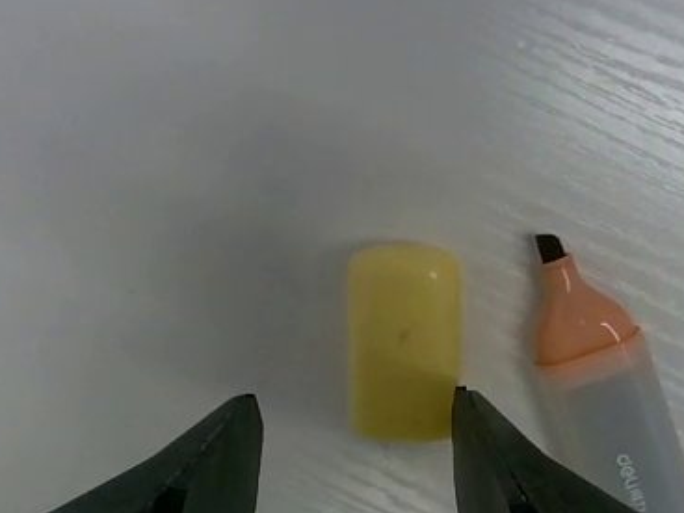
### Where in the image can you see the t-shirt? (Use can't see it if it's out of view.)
can't see it

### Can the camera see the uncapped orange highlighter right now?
yes

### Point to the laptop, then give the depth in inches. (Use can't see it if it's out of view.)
can't see it

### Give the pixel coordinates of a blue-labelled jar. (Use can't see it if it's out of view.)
can't see it

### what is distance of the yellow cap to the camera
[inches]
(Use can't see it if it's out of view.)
roughly 5.9 in

